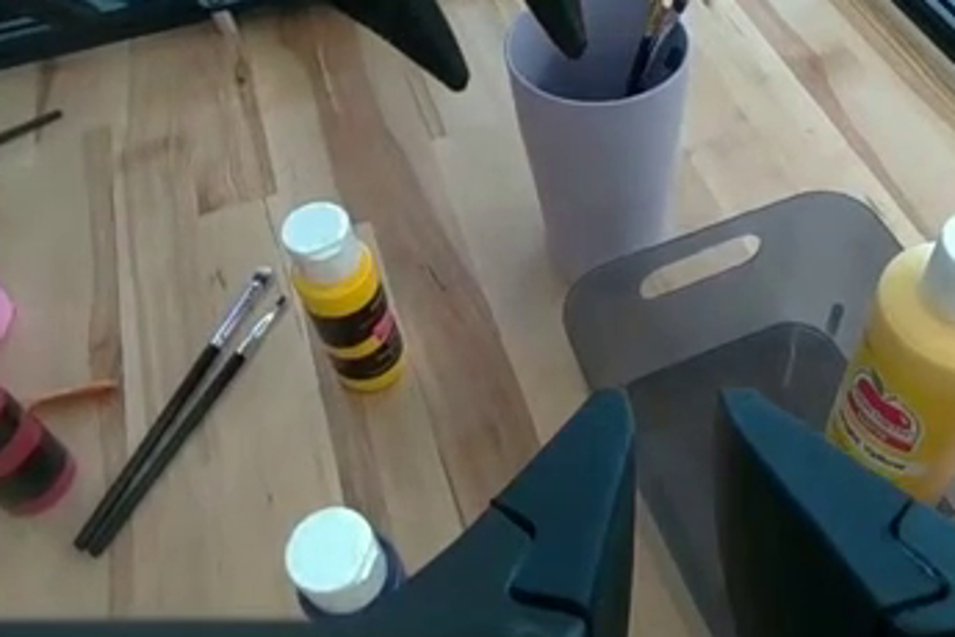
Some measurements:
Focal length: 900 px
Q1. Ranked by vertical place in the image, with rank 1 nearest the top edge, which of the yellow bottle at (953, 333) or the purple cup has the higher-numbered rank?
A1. the yellow bottle

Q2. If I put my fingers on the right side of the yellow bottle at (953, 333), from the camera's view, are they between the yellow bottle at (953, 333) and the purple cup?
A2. no

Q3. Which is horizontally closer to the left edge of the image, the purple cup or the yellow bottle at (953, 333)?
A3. the purple cup

